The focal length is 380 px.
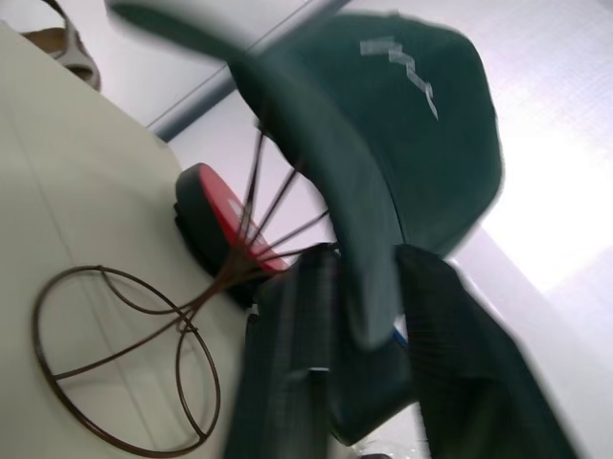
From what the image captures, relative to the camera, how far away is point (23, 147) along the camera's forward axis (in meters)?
0.337

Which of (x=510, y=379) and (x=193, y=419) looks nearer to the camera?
(x=510, y=379)

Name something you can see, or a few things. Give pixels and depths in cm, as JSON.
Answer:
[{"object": "blurred brim", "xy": [359, 258], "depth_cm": 9.2}]

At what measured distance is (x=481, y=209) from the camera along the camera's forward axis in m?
0.188

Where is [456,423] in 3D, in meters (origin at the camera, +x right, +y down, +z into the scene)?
(0.026, 0.033, 0.064)

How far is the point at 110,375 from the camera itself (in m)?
0.244

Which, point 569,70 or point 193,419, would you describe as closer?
point 193,419

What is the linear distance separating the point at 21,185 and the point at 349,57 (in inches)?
11.16

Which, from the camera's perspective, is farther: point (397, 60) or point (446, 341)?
point (397, 60)

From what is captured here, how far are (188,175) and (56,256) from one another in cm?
25.8

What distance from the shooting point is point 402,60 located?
17.2 cm

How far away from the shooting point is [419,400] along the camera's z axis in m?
0.071

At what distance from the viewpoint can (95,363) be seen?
0.233 m

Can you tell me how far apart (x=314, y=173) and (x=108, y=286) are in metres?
0.271

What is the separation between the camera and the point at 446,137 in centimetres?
17.4

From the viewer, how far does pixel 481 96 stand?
194 mm

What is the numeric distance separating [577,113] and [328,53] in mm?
732

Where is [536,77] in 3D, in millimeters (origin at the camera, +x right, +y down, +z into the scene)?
(446, -288, 710)
